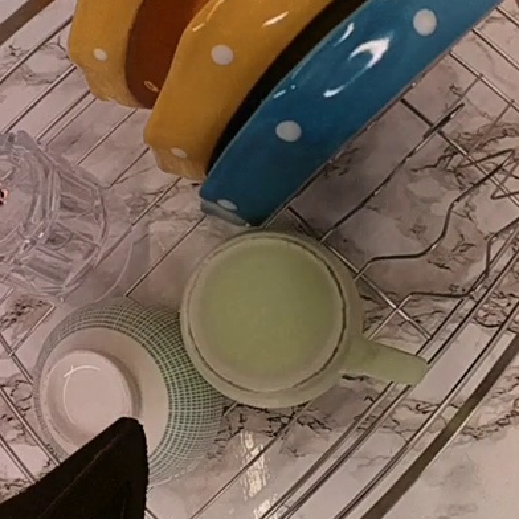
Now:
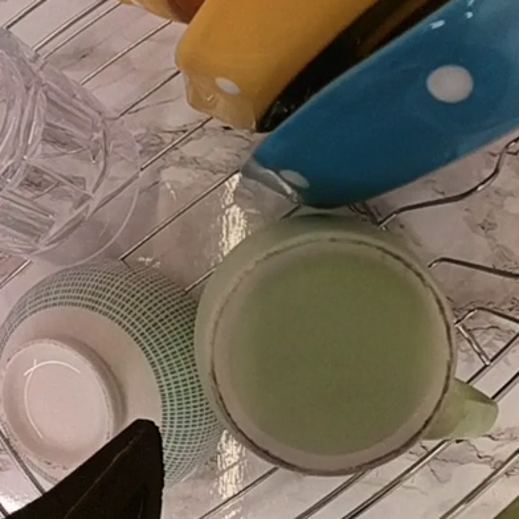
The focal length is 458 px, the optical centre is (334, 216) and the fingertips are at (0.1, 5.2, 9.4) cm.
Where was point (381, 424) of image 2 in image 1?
[305, 356]
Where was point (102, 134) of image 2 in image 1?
[100, 201]
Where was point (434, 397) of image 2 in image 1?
[337, 333]
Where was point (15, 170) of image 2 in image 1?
[44, 228]
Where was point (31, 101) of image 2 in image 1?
[50, 180]
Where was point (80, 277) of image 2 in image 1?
[95, 309]
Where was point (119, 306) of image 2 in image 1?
[128, 323]
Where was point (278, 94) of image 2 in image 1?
[211, 153]
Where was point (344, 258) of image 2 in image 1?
[263, 248]
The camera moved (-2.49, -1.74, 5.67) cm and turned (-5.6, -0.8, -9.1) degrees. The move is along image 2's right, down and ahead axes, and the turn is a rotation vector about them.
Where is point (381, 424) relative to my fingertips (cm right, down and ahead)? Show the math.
In image 1: (305, 356)
Lens distortion: too large to triangulate
Depth by eye ≈ 9.6 cm
Right of the camera ≈ 1.1 cm
Down from the camera ≈ 4.7 cm
From the fingertips = (right, down, depth) − fingertips = (1.1, 4.7, 9.6) − (0.1, 5.2, 9.4) = (1.0, -0.5, 0.2) cm
Is that point where the fingertips would close? yes
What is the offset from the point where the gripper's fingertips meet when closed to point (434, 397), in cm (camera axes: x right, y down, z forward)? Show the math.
In image 1: (337, 333)
Lens distortion: too large to triangulate
Depth by eye ≈ 9.8 cm
Right of the camera ≈ 2.3 cm
Down from the camera ≈ 4.2 cm
From the fingertips = (right, down, depth) − fingertips = (2.3, 4.2, 9.8) − (0.1, 5.2, 9.4) = (2.2, -1.0, 0.4) cm
Is that point where the fingertips would close? maybe
